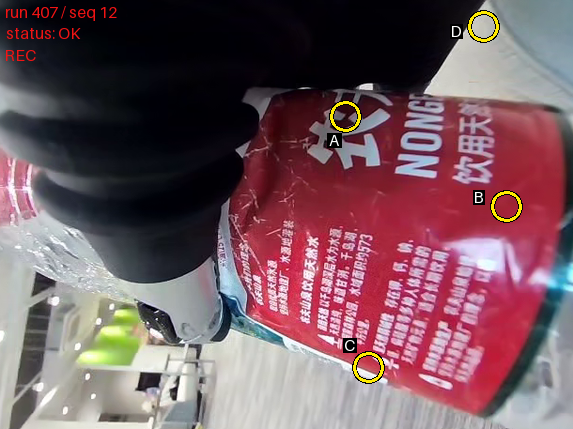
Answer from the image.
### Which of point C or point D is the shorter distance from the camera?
point C

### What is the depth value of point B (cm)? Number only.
5

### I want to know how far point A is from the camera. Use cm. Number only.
7

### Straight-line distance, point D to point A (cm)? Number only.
29

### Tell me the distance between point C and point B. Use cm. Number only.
5

